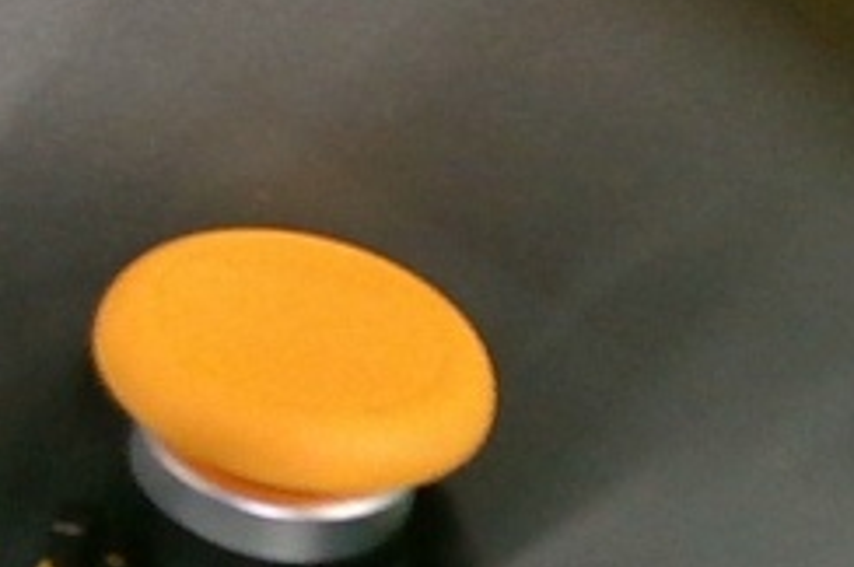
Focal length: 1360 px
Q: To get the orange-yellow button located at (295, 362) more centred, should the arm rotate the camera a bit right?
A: no
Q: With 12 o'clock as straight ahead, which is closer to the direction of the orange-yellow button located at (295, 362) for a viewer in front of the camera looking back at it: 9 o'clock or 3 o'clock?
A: 3 o'clock
